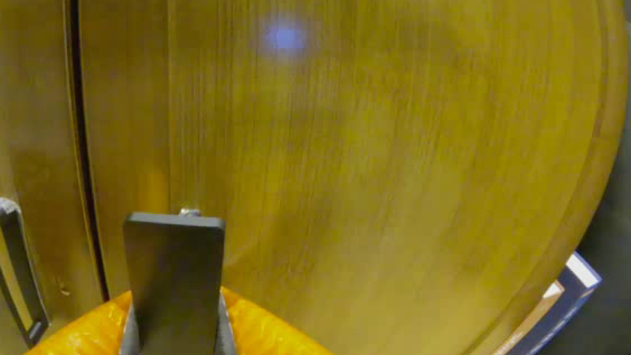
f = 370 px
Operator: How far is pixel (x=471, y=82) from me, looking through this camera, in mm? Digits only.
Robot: 134
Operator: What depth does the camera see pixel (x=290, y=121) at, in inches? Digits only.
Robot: 4.9
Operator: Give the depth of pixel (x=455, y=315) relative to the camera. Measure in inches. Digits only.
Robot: 8.6
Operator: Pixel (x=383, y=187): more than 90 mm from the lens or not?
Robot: yes
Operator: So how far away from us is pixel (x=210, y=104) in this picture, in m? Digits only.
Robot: 0.115
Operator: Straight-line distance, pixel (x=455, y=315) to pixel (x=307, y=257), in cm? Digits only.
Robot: 13.6
